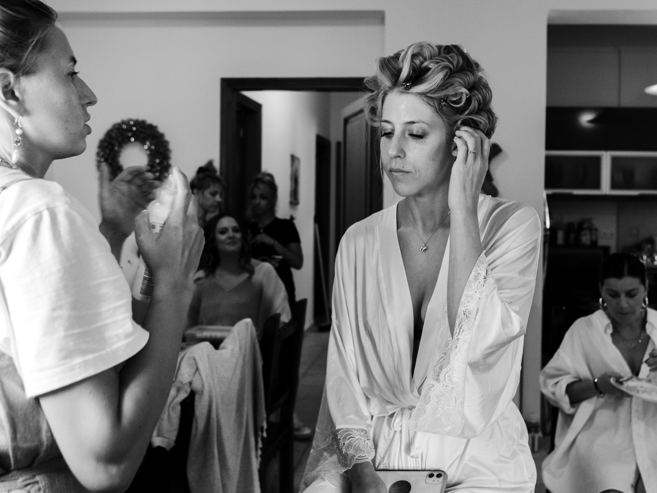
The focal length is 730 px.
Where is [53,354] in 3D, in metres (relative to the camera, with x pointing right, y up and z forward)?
(-0.31, -0.12, 0.82)

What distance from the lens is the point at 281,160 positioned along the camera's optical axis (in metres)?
8.04

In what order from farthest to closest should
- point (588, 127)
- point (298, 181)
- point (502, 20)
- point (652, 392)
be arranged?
point (298, 181), point (588, 127), point (502, 20), point (652, 392)

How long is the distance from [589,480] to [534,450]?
2.12m

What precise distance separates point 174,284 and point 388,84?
37.6 inches

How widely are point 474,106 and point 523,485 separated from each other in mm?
861

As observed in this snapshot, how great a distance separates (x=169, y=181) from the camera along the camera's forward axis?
42.7 inches

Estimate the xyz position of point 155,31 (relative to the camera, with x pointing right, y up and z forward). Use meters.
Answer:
(-1.21, 1.50, 5.11)

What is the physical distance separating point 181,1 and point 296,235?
1.73 meters

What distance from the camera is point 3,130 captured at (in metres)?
0.95

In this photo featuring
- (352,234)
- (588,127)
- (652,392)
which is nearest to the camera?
(352,234)

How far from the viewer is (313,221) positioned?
9391 millimetres

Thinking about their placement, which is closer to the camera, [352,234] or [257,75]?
[352,234]

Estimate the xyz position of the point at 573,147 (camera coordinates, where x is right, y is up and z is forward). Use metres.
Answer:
(2.42, 0.98, 7.22)

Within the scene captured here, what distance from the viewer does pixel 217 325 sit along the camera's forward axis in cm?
378

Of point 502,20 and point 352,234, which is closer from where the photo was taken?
point 352,234

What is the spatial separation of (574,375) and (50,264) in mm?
2190

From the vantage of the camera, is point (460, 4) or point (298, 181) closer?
point (460, 4)

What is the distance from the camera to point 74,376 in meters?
0.83

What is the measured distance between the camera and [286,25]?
503cm

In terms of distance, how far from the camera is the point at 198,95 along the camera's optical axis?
201 inches

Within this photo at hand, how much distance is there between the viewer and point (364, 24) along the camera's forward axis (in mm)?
4984

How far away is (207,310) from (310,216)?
544 centimetres
